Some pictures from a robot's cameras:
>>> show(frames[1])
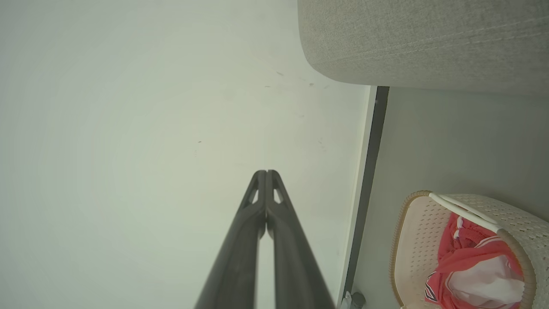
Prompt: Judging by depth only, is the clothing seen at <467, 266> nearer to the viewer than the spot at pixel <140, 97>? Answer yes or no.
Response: yes

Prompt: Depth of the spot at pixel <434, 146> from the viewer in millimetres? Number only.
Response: 570

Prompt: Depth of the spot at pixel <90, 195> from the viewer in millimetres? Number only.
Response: 655

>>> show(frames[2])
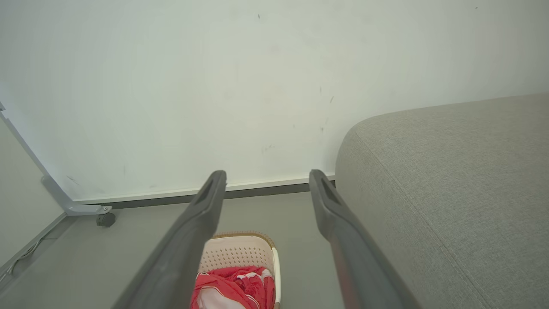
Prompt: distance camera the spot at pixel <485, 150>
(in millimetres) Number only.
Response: 312

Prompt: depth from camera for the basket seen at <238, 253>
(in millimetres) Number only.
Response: 573

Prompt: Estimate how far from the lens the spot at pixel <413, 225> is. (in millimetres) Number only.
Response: 277

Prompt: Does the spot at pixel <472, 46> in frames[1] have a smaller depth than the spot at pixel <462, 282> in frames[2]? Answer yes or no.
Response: yes

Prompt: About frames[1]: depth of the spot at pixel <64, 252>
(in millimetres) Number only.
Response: 703

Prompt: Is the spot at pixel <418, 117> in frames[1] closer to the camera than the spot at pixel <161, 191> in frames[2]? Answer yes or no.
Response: yes

